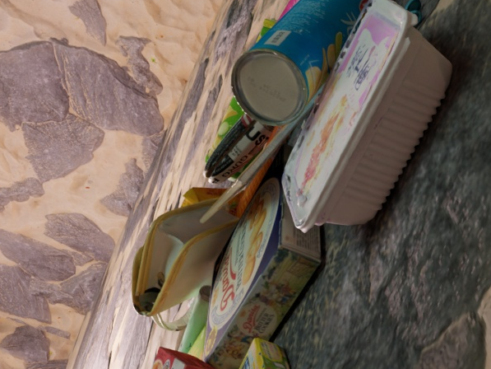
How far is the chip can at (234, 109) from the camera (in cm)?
103.6
